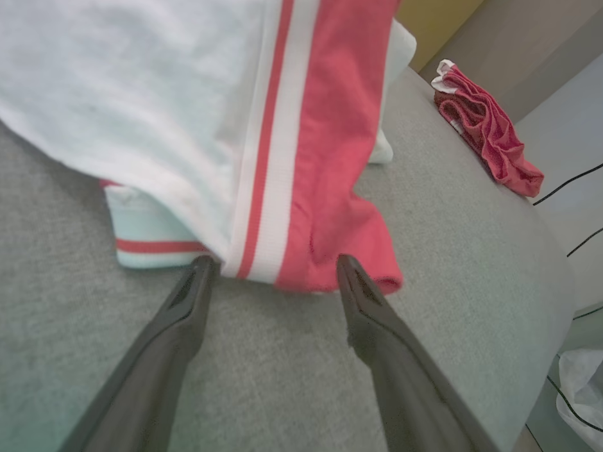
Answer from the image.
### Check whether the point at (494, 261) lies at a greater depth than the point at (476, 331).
Yes.

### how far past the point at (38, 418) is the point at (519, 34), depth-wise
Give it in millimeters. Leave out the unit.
622

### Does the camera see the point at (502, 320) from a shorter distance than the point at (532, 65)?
Yes.

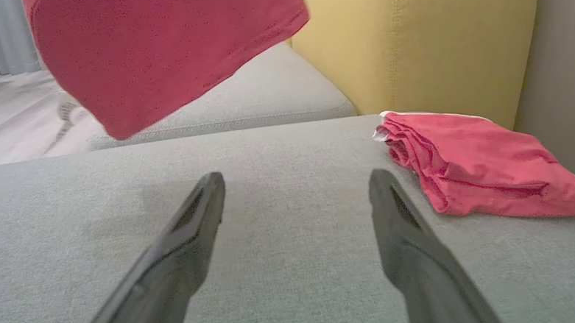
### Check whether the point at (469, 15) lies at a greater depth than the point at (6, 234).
Yes.

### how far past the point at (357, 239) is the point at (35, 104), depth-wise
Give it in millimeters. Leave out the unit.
2011

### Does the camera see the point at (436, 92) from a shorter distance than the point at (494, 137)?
No.

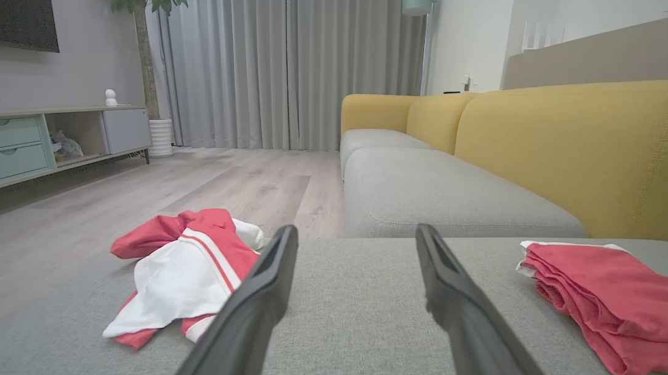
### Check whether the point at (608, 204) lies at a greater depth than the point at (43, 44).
No.

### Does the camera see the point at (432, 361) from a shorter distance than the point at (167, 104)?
Yes.

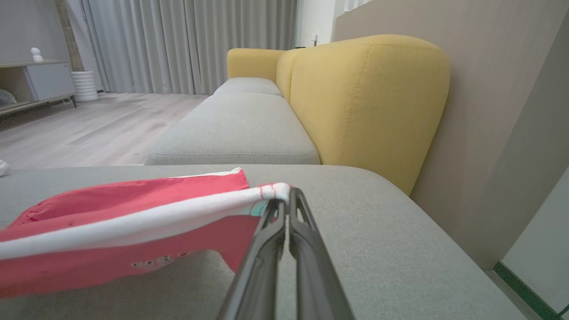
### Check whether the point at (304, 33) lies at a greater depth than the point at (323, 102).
Yes.

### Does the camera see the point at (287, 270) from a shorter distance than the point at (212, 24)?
Yes.

